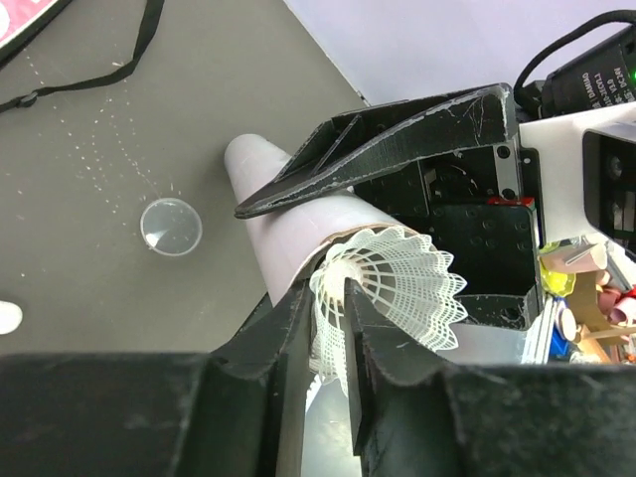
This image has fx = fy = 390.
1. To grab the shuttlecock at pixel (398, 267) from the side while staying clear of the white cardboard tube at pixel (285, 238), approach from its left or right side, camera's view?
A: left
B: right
B
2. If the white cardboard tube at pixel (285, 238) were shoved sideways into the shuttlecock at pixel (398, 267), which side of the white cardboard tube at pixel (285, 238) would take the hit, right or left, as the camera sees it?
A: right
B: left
A
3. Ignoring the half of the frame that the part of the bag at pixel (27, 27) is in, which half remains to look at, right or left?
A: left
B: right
B
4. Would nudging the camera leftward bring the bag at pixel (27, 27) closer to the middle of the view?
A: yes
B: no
A
